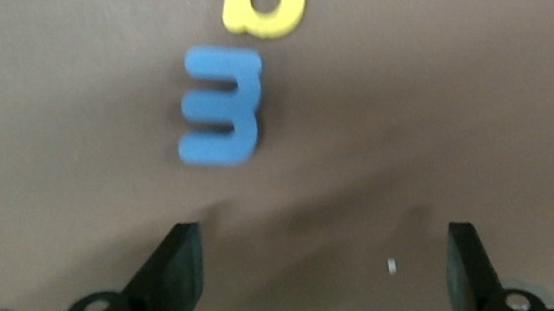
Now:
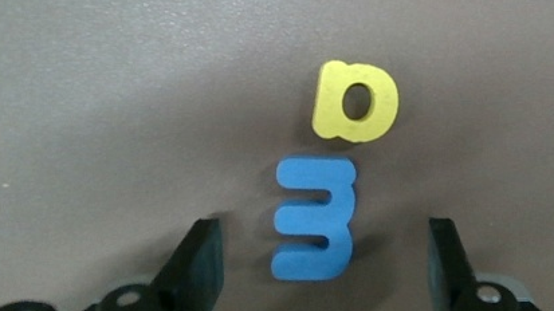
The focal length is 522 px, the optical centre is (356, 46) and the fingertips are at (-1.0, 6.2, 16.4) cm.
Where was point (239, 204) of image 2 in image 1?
[148, 92]
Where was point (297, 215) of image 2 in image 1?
[204, 102]
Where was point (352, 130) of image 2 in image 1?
[259, 26]
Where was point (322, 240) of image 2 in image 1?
[228, 127]
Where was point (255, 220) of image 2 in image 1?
[164, 110]
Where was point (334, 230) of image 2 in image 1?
[240, 118]
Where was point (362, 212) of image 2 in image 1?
[269, 103]
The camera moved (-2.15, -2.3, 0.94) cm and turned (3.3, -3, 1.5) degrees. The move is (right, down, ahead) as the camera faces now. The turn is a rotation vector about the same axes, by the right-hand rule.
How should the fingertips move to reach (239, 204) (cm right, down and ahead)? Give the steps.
Match in image 1: (148, 92)
Lens distortion: small
Corrected for the turn = (148, 92) rotated by (-3.3, 3, -1.5) degrees = (179, 126)
Shift in y = 126 − 204 = -78 px
Pixels from centre = 126 − 46 = 80 px
Depth = (focal length × move down − pixels from centre × move ahead) / shift = (522 × (-2.3) − 80 × 0.94) / (-78) = (-1200.6 − 75.2) / (-78) = -1275.8 / (-78) = 16.4 cm
Right of the camera = (x − centre x) × depth / focal length = (239 − 356) × 16.4 / 522 = -3.7 cm
Down from the camera = (y − centre y) × depth / focal length = (204 − 46) × 16.4 / 522 = 5.0 cm
From the fingertips = (right, down, depth) − fingertips = (-3.7, 5.0, 16.4) − (-1.0, 6.2, 16.4) = (-2.7, -1.2, 0.0) cm
Is that point where the fingertips would close? maybe
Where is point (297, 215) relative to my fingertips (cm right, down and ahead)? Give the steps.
Match in image 1: (204, 102)
Lens distortion: small
Corrected for the turn = (204, 102) rotated by (-3.3, 3, -1.5) degrees = (234, 135)
Shift in y = 135 − 215 = -80 px
Pixels from centre = 135 − 46 = 89 px
Depth = (focal length × move down − pixels from centre × move ahead) / shift = (522 × (-2.3) − 89 × 0.94) / (-80) = (-1200.6 − 83.66) / (-80) = -1284.26 / (-80) = 16.1 cm
Right of the camera = (x − centre x) × depth / focal length = (297 − 356) × 16.1 / 522 = -1.8 cm
Down from the camera = (y − centre y) × depth / focal length = (215 − 46) × 16.1 / 522 = 5.2 cm
From the fingertips = (right, down, depth) − fingertips = (-1.8, 5.2, 16.1) − (-1.0, 6.2, 16.4) = (-0.8, -1.0, -0.3) cm
Is that point where the fingertips would close? maybe
